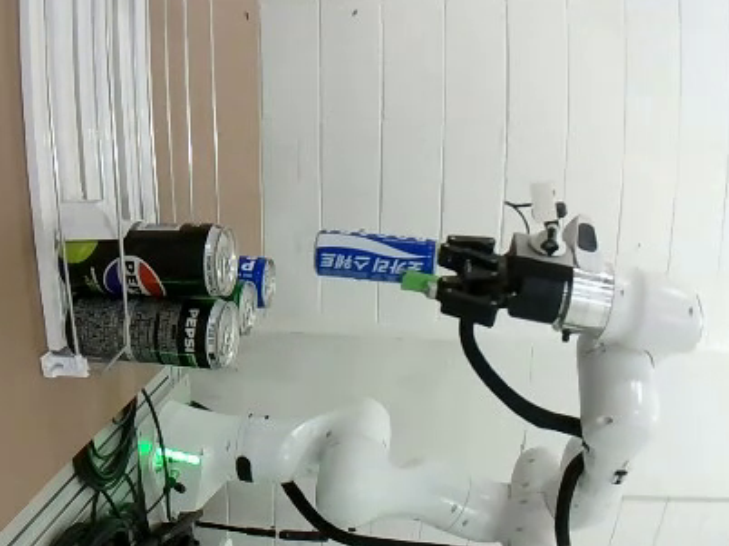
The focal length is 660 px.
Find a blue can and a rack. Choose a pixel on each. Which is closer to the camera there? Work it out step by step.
Blue can: at (345, 253), depth: about 69.6 cm
Rack: at (116, 4), depth: about 53.9 cm
Compare the depths: 53.9 < 69.6
Closer: rack
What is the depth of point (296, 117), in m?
1.883
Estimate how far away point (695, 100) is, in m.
1.546
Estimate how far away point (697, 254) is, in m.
1.691
